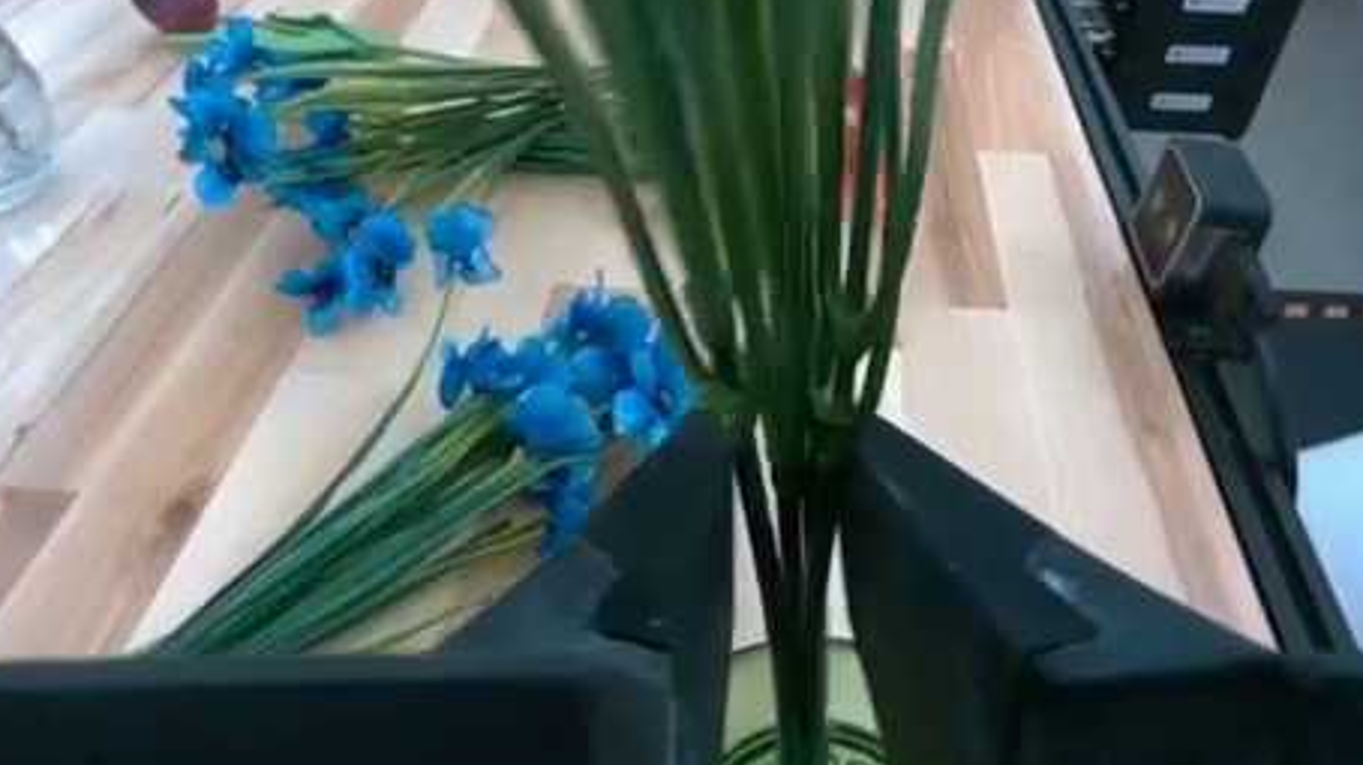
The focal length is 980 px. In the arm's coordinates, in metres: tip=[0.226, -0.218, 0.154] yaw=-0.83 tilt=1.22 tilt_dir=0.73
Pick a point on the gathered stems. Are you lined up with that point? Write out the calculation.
Gathered stems: pixel (782, 385)
Spot straight below the gripper: (784, 461)
Error right in the picture ≈ -0.002 m
Error up in the picture ≈ -0.004 m
Picture right, in the arm's axes = (cos(yaw), sin(yaw)) = (cos(-0.83), sin(-0.83)) = (0.675, -0.738)
Picture up, in the arm's axes = (-sin(yaw), cos(yaw)) = (0.738, 0.675)
Move = error right * picture right + error up * picture up = -0.002 * (0.675, -0.738) + (-0.004) * (0.738, 0.675) = (-0.004, -0.001) m
Target = tip + move = (0.226, -0.218) + (-0.004, -0.001) = (0.222, -0.219) m
Length of the move = sqrt((-0.004)^2 + (-0.001)^2) = 0.004 m
Lined up (within 0.02 m)? 0.004 < 0.02, so yes
